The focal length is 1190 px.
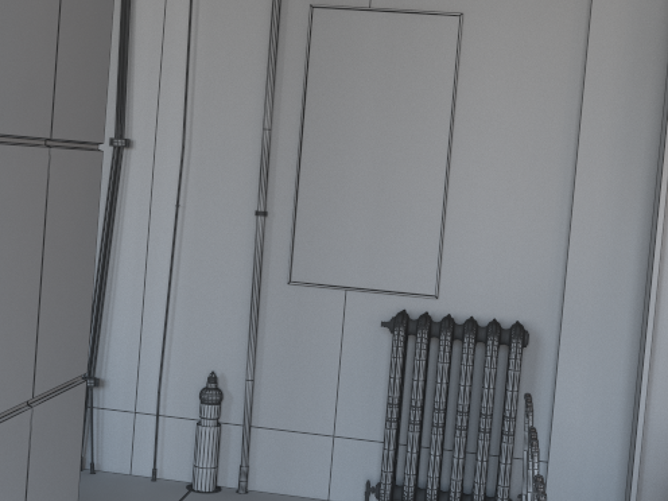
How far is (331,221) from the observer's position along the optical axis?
5.69 meters

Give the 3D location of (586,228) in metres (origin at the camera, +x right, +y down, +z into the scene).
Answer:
(1.12, -0.10, 5.37)

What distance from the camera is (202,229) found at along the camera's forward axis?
5780mm

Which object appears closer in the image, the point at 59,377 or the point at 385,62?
the point at 59,377

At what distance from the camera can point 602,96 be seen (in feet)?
17.5

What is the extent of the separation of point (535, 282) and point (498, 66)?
1.01 m

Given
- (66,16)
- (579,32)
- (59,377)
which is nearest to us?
(66,16)

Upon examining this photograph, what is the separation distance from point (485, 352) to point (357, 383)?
2.32ft

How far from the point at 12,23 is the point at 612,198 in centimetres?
297

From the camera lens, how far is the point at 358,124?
18.5 ft

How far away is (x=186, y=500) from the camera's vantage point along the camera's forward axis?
5.56 meters

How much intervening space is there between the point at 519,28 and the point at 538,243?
39.0 inches

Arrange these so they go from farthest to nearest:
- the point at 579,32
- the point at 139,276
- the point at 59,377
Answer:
the point at 139,276, the point at 579,32, the point at 59,377

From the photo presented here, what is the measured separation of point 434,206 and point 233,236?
98 centimetres

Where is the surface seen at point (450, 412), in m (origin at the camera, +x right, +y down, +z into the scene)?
(0.55, 0.76, 5.67)

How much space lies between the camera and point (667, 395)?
4.92 metres

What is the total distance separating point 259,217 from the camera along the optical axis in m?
5.67

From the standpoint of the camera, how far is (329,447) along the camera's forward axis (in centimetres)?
576

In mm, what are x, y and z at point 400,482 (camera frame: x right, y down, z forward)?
(316, 1106, 5726)

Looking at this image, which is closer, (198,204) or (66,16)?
(66,16)

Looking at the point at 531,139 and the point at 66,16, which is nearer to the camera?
the point at 66,16

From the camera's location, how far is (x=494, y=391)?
5.33 meters

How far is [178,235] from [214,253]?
204mm
